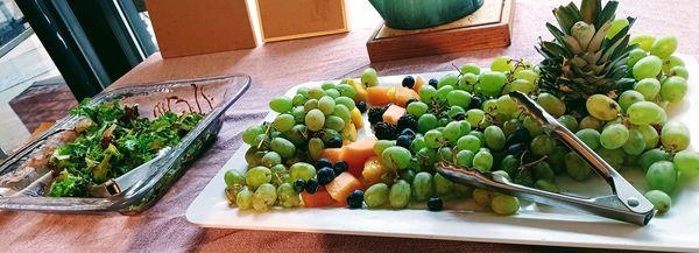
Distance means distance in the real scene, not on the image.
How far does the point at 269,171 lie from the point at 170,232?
0.17m

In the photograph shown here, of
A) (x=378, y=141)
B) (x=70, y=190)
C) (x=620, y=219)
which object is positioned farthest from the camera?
(x=70, y=190)

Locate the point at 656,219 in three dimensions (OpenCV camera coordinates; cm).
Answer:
(26, 8, 41)

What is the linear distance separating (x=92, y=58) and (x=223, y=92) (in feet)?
3.42

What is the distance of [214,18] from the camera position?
121cm

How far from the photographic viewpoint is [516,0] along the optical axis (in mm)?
1076

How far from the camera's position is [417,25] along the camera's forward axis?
3.07 feet

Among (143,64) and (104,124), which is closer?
(104,124)

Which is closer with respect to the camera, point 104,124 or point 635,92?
point 635,92

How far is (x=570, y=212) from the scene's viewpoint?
0.44 metres

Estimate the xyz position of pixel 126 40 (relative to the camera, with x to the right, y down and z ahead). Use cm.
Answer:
(-78, -30, 169)

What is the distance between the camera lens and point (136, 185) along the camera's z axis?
2.17 ft

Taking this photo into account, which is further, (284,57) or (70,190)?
(284,57)

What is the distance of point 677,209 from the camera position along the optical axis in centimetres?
41

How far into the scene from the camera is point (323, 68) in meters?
1.02

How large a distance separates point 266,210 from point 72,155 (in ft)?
1.41

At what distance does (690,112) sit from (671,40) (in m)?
0.10

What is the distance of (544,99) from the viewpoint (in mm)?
534

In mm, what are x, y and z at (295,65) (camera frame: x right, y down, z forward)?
(-119, -133, 1064)

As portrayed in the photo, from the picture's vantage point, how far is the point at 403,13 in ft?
3.05

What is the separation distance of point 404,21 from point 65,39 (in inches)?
49.3

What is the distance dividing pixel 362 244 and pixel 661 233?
27 cm

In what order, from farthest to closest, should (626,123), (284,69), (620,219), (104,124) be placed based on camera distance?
1. (284,69)
2. (104,124)
3. (626,123)
4. (620,219)
